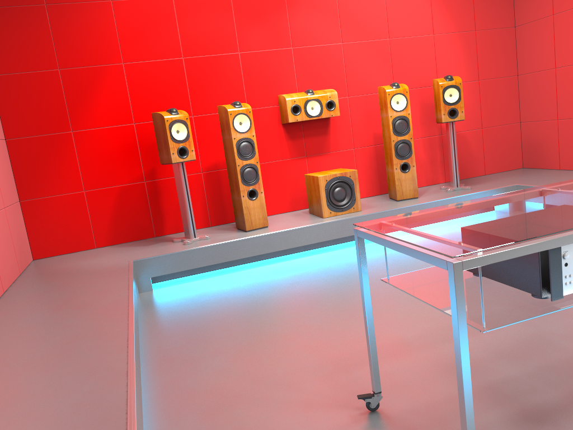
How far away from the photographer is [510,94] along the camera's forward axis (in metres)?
5.32

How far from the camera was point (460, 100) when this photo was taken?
14.7 feet

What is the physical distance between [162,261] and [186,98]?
1517 millimetres

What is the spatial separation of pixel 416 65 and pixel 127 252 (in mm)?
3278

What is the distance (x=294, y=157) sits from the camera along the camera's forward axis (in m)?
4.69

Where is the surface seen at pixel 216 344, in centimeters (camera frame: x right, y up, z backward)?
(-36, -67, -255)

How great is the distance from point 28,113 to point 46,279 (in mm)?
1454

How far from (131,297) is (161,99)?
214cm

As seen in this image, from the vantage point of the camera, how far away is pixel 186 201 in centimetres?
394

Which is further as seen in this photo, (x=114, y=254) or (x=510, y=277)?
(x=114, y=254)

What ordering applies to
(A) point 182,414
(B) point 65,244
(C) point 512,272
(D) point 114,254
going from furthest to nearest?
(B) point 65,244, (D) point 114,254, (A) point 182,414, (C) point 512,272

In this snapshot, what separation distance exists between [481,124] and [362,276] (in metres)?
4.17

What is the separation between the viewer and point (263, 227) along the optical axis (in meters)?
4.13

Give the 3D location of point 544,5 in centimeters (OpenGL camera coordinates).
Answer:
(252, 204, -484)

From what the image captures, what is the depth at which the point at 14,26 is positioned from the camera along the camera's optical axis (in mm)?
3878

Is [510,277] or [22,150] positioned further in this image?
[22,150]

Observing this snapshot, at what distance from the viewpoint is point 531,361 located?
1.97 meters

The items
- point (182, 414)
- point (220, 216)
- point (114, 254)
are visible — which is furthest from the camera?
point (220, 216)

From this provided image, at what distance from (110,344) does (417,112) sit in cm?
391

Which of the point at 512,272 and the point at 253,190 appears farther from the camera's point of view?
the point at 253,190

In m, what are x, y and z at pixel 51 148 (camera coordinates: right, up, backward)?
(-1.93, 0.54, -4.06)

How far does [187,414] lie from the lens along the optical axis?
1.93 metres

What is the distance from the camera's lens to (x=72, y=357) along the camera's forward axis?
6.58 ft
